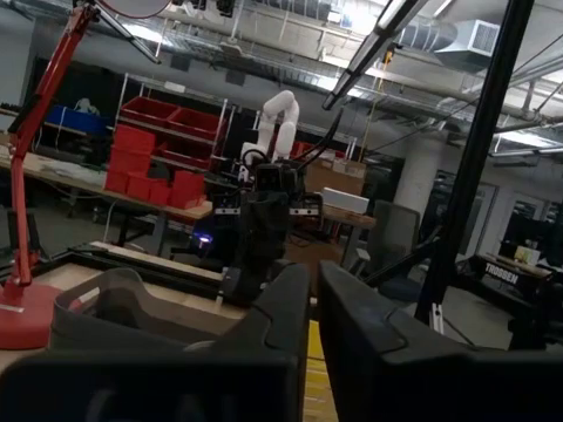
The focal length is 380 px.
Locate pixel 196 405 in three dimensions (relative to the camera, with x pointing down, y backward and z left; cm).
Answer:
(1.8, -3.5, 0.8)

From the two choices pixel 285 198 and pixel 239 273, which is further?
pixel 239 273

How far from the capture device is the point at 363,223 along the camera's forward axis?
8.185 ft

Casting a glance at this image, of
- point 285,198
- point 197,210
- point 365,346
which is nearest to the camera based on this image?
point 365,346

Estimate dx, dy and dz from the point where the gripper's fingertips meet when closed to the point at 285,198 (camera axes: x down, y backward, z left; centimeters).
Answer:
(-4.0, -49.7, 0.4)

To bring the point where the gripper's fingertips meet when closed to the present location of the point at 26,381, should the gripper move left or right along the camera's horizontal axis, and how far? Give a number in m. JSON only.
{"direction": "left", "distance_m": 0.033}

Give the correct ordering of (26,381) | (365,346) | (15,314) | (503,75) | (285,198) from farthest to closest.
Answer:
(503,75) → (285,198) → (15,314) → (365,346) → (26,381)

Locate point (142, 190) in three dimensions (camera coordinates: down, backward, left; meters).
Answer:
(-0.133, -2.466, 0.902)

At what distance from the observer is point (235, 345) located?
0.200ft

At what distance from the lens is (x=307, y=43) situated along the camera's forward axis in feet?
14.160

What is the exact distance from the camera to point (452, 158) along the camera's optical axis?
518.4 centimetres

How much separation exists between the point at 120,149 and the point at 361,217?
1629 mm

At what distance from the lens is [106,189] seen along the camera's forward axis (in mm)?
2376

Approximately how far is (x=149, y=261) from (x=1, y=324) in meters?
0.430

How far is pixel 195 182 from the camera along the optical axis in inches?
103.37

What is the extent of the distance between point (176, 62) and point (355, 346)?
5.624m

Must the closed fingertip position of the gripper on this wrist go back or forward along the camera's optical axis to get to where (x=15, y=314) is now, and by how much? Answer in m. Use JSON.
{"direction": "forward", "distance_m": 0.371}

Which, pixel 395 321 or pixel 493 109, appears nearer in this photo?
pixel 395 321

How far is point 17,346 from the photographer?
45.4cm

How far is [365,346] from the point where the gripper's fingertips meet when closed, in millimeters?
43

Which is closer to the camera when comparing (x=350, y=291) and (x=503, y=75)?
(x=350, y=291)

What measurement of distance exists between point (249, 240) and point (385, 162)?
4.805 m

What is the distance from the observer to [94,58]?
16.062ft

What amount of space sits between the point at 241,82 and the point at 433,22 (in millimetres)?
2666

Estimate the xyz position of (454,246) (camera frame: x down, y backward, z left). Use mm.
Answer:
(72, -762, -349)

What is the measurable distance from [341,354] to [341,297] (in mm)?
12

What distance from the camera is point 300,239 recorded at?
2631 mm
